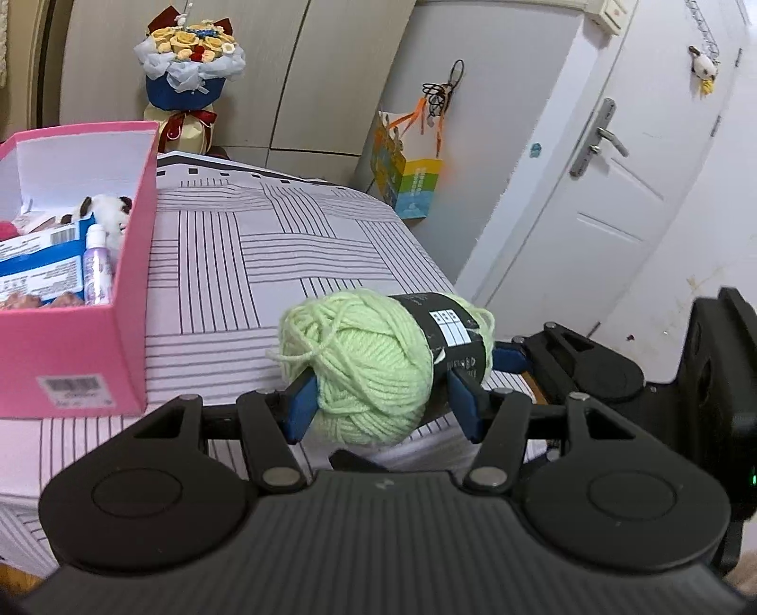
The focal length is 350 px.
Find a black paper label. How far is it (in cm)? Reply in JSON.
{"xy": [455, 342], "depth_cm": 16.2}
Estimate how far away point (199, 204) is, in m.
0.417
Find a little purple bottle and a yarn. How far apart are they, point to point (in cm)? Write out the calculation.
Little purple bottle: at (98, 272), depth ~ 19.3 cm
Yarn: at (366, 351), depth ~ 13.6 cm
Difference in the image plane ~ 20.1 cm
Depth difference = 19.3 - 13.6 = 5.7 cm
Straight-line distance = sqrt(difference in the image plane**2 + depth difference**2) = sqrt(20.1**2 + 5.7**2) = 20.9 cm
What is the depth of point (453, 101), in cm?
85.2
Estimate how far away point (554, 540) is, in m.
0.040
